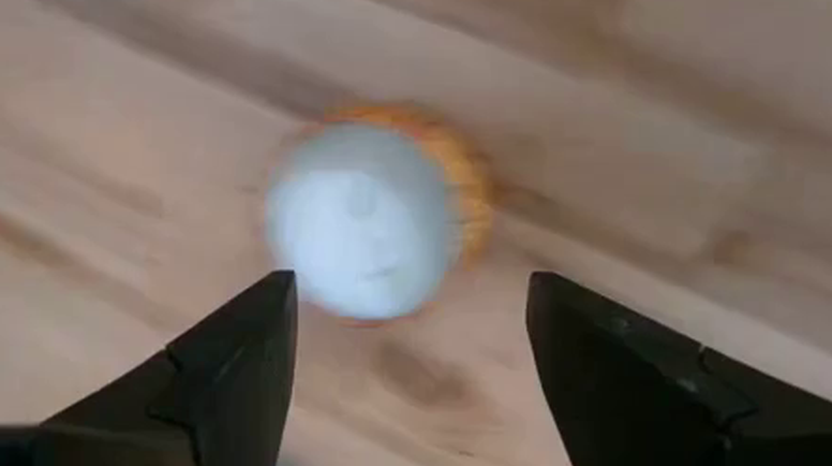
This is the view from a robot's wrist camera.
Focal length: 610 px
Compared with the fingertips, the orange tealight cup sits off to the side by 0.6 cm to the left.
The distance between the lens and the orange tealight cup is 16.2 cm.
